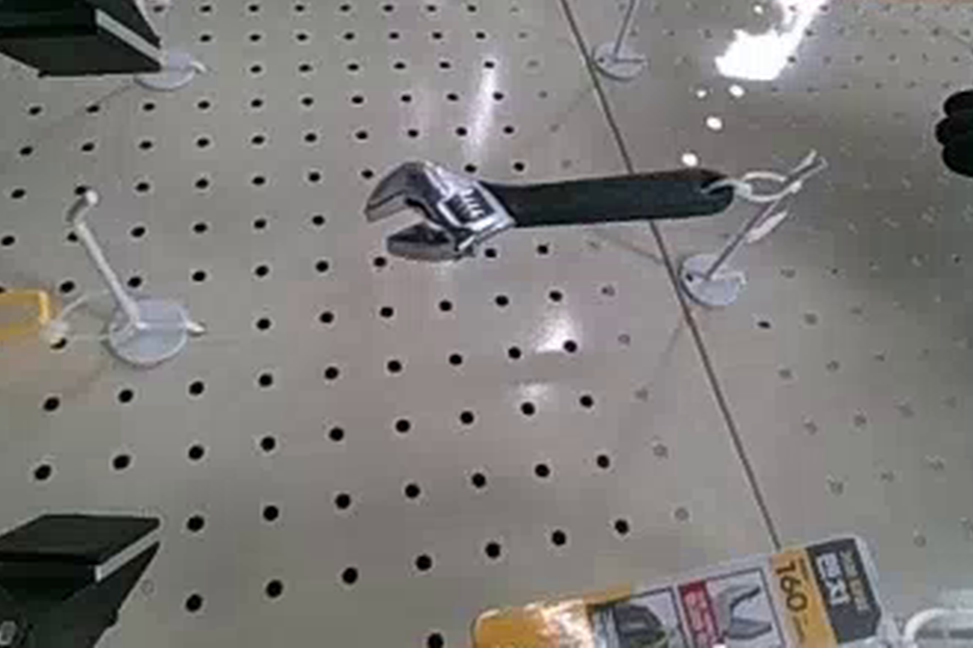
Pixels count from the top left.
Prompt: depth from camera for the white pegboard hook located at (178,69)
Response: 36.9 cm

